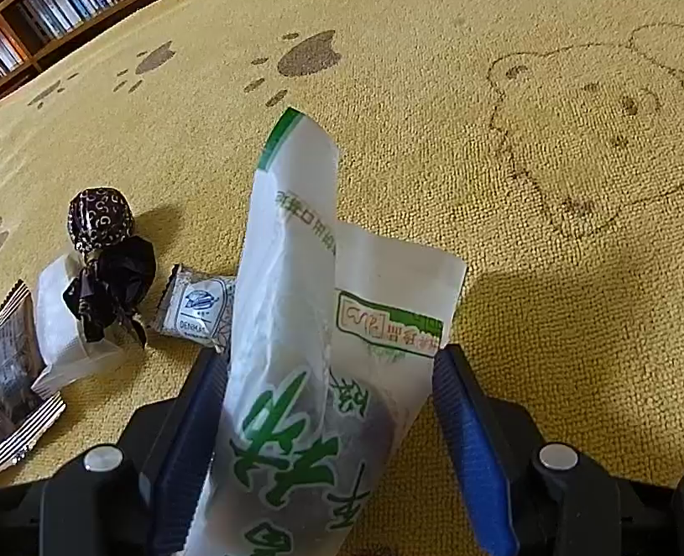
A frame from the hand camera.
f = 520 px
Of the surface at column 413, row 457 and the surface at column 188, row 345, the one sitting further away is the surface at column 188, row 345.
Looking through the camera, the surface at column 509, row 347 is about 5 inches away.
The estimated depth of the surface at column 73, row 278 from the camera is 8 inches.
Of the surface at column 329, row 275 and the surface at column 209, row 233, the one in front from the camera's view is the surface at column 329, row 275.
